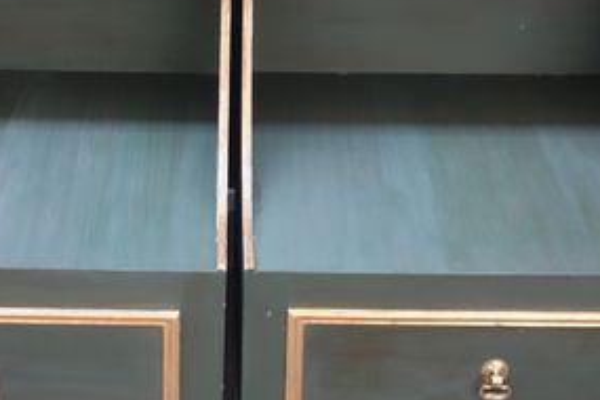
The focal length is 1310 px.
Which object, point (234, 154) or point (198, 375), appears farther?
point (234, 154)

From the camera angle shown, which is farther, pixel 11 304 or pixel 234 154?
pixel 234 154

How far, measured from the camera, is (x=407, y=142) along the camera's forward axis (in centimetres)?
173

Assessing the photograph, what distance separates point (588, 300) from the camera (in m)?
1.55

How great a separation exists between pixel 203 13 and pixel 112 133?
0.75 ft

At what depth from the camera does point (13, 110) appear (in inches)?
69.1

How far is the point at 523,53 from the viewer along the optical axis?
187 centimetres

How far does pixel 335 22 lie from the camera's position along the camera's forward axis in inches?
72.1

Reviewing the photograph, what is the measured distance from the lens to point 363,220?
1.59 m

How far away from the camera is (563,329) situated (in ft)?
5.15

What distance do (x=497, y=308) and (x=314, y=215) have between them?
0.79 ft

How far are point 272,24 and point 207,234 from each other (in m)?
0.40

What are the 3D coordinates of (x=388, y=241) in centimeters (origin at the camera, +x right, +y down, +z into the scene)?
(10, 5, 156)

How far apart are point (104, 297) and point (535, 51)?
0.74 m

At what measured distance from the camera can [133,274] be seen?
4.92 ft

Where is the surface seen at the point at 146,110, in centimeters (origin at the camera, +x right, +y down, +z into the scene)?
(-21, -12, 177)

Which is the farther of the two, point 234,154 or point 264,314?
point 234,154

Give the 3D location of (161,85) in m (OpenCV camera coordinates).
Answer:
(-0.19, -0.16, 1.83)

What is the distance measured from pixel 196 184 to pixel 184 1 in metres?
0.31

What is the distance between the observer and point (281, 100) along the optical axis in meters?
1.81

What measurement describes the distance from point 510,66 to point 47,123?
0.66 meters
